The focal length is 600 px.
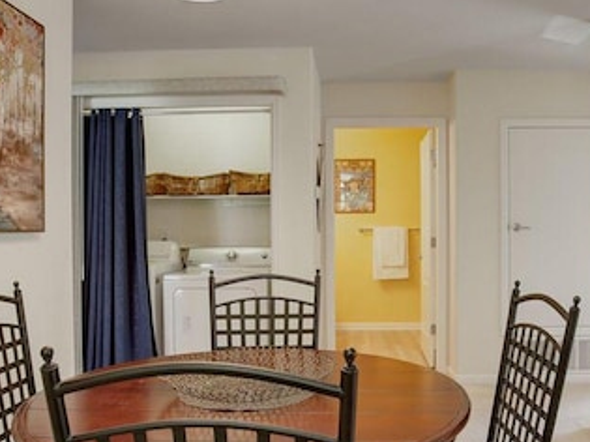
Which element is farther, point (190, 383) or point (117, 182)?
point (117, 182)

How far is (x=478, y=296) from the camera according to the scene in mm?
4356

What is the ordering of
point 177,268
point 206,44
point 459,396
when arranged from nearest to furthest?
point 459,396
point 206,44
point 177,268

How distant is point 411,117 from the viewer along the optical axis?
185 inches

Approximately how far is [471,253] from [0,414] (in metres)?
3.44

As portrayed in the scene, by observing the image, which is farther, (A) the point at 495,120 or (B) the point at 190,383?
(A) the point at 495,120

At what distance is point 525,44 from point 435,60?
0.61 m

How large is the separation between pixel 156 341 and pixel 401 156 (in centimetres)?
396

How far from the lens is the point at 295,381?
30.1 inches

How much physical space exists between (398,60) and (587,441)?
8.63 feet

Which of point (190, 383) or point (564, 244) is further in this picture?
point (564, 244)

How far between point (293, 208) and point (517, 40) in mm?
1729

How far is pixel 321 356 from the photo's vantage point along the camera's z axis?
198 centimetres

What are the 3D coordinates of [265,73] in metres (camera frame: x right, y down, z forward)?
(-0.18, -0.91, 3.82)

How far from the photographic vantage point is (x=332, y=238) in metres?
4.77

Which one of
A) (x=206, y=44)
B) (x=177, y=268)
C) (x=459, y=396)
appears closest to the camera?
(x=459, y=396)

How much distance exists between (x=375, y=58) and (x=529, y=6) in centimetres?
116

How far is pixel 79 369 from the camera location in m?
3.32

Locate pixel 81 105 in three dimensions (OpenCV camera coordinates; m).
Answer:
(-1.35, -0.73, 3.96)

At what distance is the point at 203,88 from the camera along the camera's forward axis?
3.78m

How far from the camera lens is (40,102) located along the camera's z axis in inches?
101

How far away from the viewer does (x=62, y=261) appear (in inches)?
109

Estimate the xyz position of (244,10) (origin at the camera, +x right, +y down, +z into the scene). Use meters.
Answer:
(-0.25, -1.07, 3.15)
